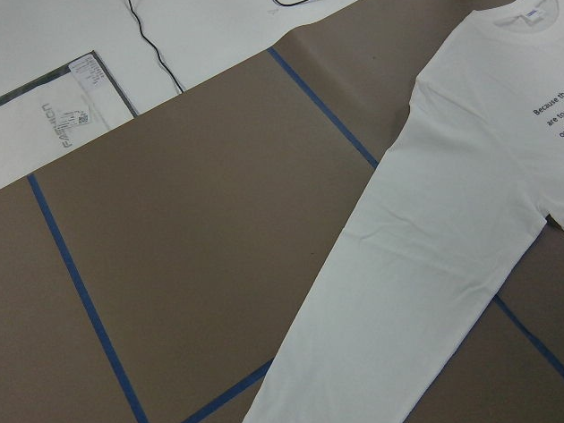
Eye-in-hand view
nearer the camera? the point at 480,167 or the point at 125,372
Use a full sentence.
=> Of the point at 480,167 and the point at 125,372, the lower depth value goes to the point at 125,372.
What's the 3D distance the point at 276,163 to the point at 291,324? Use a full sentence.
=> The real-world distance between the point at 276,163 and the point at 291,324 is approximately 21.7 centimeters.
Range to the point at 291,324? Use a full sentence.
=> The distance between the lens and the point at 291,324 is 47.6 centimeters.
What distance separates the point at 276,163 from the camera? Use a full sentence.
=> From the lens, the point at 276,163 is about 57.0 centimeters away.
What is the depth value of the point at 84,410? Use a full sentence.
=> Seen from the camera, the point at 84,410 lies at a depth of 44.6 centimeters.
